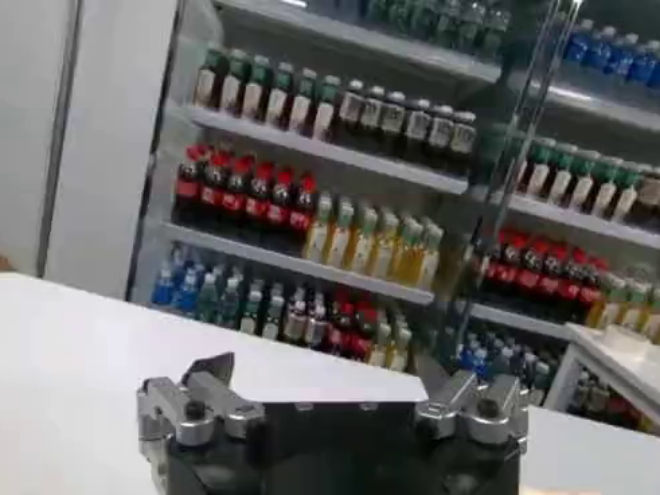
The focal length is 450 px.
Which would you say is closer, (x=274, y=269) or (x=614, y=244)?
(x=274, y=269)

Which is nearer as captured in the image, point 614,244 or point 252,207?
point 252,207

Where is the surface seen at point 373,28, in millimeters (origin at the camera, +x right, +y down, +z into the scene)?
(127, -658, 1352)

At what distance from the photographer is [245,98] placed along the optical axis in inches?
52.05

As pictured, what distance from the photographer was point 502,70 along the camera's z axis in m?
1.37

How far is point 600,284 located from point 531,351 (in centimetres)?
31.1

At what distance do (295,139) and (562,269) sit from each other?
95.0cm

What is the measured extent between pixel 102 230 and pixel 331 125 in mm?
1222

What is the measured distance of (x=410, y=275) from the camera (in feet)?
4.70

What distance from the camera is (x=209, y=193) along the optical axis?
1.33 metres

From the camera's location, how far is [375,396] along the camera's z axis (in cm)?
57.0

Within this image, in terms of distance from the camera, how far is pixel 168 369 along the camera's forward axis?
0.49m

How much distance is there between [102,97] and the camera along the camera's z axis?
1.83 metres

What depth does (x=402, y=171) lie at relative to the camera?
1.36 m

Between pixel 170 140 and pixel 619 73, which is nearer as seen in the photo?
pixel 170 140

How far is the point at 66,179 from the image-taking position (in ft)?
6.20

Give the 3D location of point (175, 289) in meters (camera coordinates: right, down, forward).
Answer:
(-0.491, 0.134, 1.375)

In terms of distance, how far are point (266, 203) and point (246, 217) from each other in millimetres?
80

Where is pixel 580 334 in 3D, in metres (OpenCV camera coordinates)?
(0.663, 0.231, 1.218)

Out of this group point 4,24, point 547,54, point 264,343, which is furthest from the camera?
point 4,24

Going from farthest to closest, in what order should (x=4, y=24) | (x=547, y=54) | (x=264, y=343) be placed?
(x=4, y=24) > (x=547, y=54) > (x=264, y=343)

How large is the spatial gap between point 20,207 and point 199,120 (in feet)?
3.87

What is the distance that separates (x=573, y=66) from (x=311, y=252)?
99.2 cm
